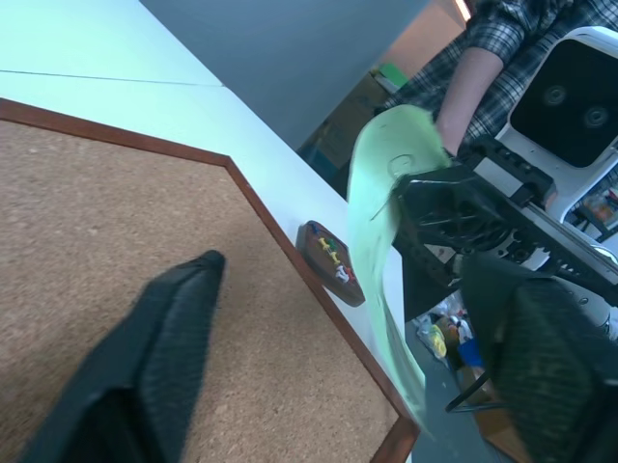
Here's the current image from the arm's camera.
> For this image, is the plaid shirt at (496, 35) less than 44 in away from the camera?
Yep
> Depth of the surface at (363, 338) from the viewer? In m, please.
0.334 m
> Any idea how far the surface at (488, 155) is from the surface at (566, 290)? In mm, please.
109 mm
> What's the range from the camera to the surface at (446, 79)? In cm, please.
83.9 cm
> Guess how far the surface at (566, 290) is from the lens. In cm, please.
7.4 cm
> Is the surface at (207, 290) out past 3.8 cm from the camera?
Yep
